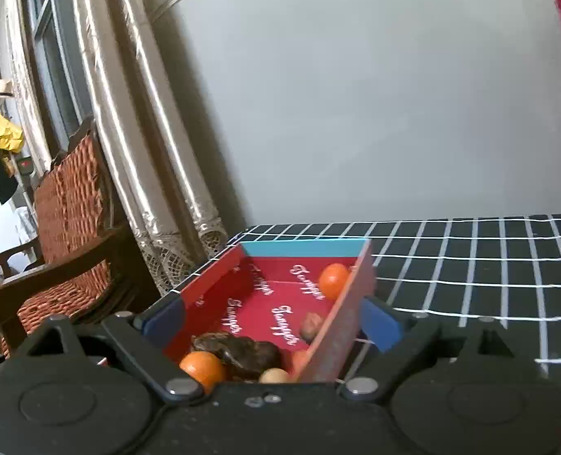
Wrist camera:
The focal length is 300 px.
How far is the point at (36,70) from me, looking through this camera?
Approx. 129.7 cm
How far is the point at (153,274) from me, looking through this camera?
Approx. 66.0 cm
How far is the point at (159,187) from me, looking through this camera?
Approx. 59.9 cm
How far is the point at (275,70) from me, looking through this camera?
Approx. 47.6 cm
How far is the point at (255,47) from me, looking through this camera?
Approx. 47.3 cm
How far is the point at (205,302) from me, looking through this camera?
Approx. 32.2 cm
